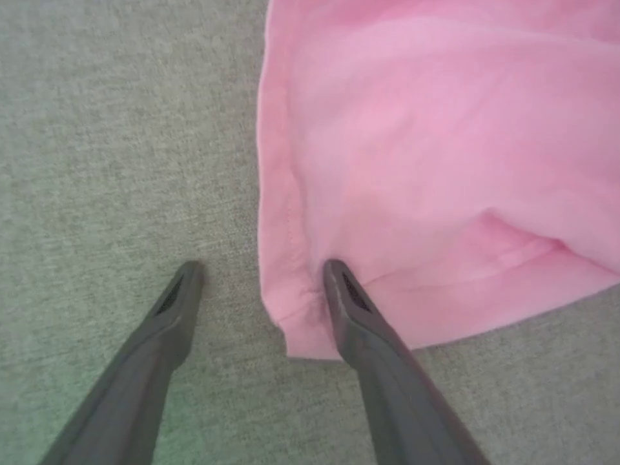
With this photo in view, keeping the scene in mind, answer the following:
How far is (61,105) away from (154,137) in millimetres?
32

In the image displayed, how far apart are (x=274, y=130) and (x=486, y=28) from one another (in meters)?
0.092

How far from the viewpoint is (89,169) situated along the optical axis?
0.295ft

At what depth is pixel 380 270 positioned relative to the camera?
0.345 feet

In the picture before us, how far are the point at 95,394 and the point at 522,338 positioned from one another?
13.3 cm

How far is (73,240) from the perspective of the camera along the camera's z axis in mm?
86

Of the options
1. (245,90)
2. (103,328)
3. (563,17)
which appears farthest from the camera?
(563,17)

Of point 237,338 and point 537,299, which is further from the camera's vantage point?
point 537,299

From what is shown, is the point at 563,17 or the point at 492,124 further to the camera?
the point at 563,17

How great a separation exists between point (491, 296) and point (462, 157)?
0.049 metres

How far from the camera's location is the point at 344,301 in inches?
3.25

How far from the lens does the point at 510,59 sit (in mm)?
124

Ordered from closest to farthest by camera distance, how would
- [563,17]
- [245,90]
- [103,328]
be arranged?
[103,328]
[245,90]
[563,17]

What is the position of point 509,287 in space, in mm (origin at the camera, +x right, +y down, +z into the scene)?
(69, 19, 117)

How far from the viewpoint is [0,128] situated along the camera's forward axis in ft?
0.281

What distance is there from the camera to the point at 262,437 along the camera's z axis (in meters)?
0.093

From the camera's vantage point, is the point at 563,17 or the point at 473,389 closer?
the point at 473,389

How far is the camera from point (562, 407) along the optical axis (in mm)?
125

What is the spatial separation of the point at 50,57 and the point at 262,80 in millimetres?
71

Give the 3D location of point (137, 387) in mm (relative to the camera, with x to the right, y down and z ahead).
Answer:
(-33, 30, 58)

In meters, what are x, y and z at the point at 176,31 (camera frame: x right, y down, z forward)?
(-0.047, -0.071, 0.105)

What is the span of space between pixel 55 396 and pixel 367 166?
0.114 meters

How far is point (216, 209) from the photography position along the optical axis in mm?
97
